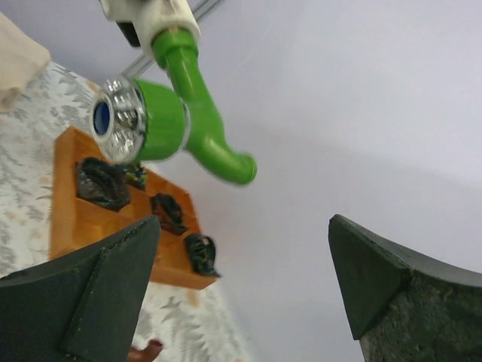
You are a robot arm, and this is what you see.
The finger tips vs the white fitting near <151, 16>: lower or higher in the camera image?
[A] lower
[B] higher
[A] lower
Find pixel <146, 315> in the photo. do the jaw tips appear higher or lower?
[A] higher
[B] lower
[A] higher
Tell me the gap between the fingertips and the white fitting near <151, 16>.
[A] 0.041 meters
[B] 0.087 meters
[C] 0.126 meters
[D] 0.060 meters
[C] 0.126 meters
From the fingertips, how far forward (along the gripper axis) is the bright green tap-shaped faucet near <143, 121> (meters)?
0.013 meters
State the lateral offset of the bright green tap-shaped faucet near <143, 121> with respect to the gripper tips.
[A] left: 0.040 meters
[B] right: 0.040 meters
[A] left: 0.040 meters
